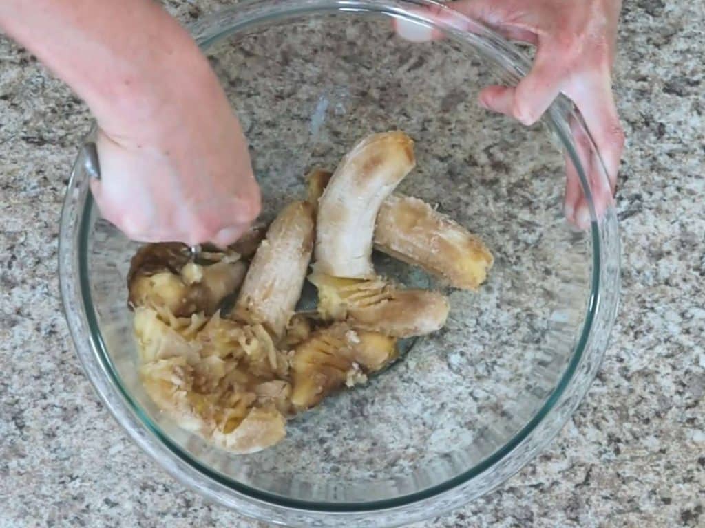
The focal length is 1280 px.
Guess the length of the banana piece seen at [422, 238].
4.3 inches
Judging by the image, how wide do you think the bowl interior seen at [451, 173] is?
10.4 inches
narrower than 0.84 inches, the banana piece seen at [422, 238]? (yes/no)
no
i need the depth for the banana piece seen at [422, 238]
26.9 inches
